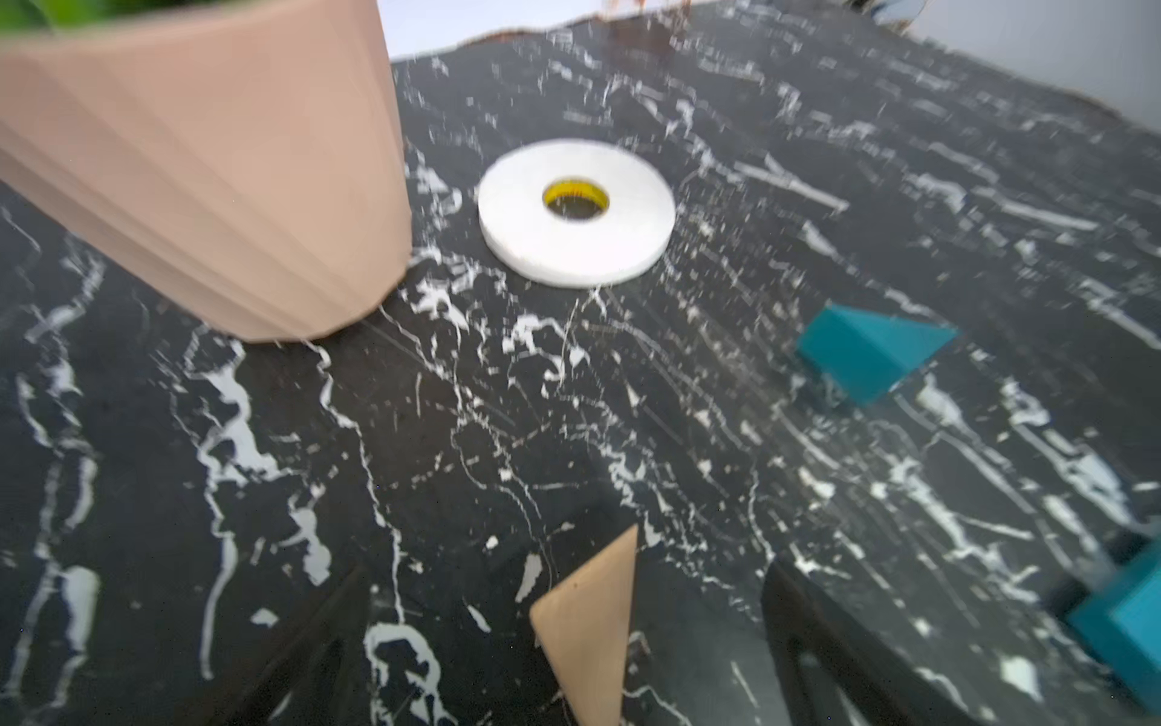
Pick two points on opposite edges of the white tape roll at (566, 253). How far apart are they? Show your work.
Actual span: about 11.6 cm
Edge pixels: (480, 222), (674, 203)
Span in the image = sqrt((674 - 480)^2 + (222 - 203)^2) = 195 px
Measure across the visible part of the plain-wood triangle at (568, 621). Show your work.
Actual span: about 2.8 cm
Edge pixels: (531, 618), (628, 627)
Span in the image = sqrt((628 - 531)^2 + (627 - 618)^2) = 97 px
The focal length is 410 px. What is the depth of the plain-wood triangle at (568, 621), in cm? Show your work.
Depth = focal length * actual span / span in the image = 410 * 2.8 / 97 = 11.8 cm
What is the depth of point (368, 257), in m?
0.18
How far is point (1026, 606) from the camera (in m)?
0.15
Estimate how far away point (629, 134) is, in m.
0.31
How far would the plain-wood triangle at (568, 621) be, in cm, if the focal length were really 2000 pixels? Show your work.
Depth = focal length * actual span / span in the image = 2000 * 2.8 / 97 = 57.7 cm
